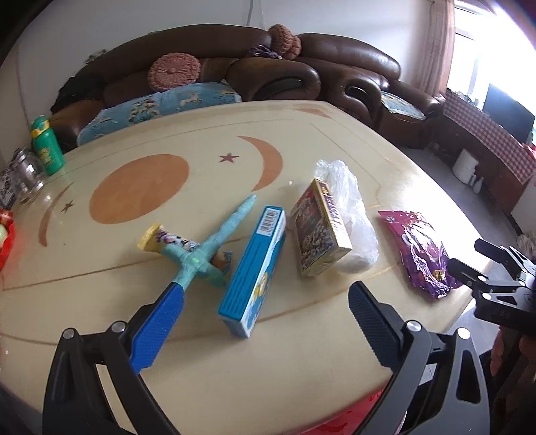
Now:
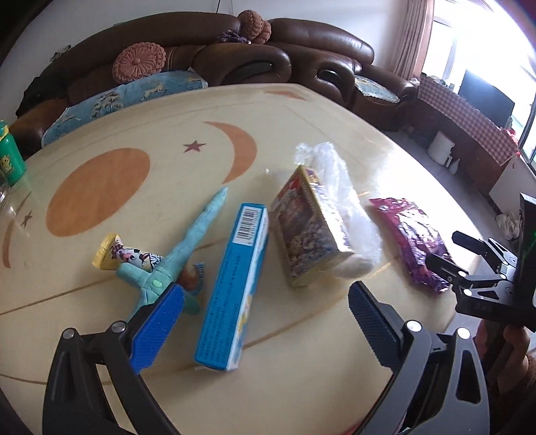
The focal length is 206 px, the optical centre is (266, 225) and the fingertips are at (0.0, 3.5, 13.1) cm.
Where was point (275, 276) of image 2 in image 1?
[289, 268]
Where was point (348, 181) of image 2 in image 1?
[358, 194]
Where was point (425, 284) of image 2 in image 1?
[423, 289]
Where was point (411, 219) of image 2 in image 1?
[415, 230]
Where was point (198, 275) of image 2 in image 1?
[226, 260]
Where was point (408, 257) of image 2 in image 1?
[408, 263]
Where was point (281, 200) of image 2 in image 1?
[299, 207]
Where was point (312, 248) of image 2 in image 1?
[318, 244]
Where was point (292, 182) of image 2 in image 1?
[308, 192]
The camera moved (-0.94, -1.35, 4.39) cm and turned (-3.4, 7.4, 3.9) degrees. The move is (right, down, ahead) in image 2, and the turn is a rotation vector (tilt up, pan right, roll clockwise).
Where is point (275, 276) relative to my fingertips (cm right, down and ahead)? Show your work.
In image 1: (289, 268)
Lens distortion: small
Without the rotation = (289, 268) rotated by (3.4, -7.4, -3.9) degrees = (265, 254)
Parallax in y = 254 - 276 = -22 px
Pixels from centre = 254 - 225 = 29 px
Depth = (focal length × move down - pixels from centre × move ahead) / parallax = (206 × (-1.35) - 29 × 4.39) / (-22) = (-278.1 - 127.31) / (-22) = -405.41 / (-22) = 18.4 cm
Right of the camera = (x - centre x) × depth / focal length = (275 - 266) × 18.4 / 206 = 0.8 cm
Down from the camera = (y - centre y) × depth / focal length = (276 - 225) × 18.4 / 206 = 4.6 cm
Offset = (right, down, depth) - fingertips = (0.8, 4.6, 18.4) - (0.0, 3.5, 13.1) = (0.8, 1.1, 5.3) cm
Between the fingers? no
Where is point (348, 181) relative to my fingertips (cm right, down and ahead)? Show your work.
In image 1: (358, 194)
Lens distortion: small
Without the rotation = (358, 194) rotated by (3.4, -7.4, -3.9) degrees = (326, 178)
Parallax in x = 326 - 348 = -22 px
Pixels from centre = 326 - 266 = 60 px
Depth = (focal length × move right - pixels from centre × move ahead) / parallax = (206 × (-0.94) - 60 × 4.39) / (-22) = (-193.64 - 263.4) / (-22) = -457.04 / (-22) = 20.8 cm
Right of the camera ≈ 9.0 cm
Down from the camera ≈ -4.8 cm
Offset = (right, down, depth) - fingertips = (9.0, -4.8, 20.8) - (0.0, 3.5, 13.1) = (9.0, -8.3, 7.7) cm
Between the fingers? no
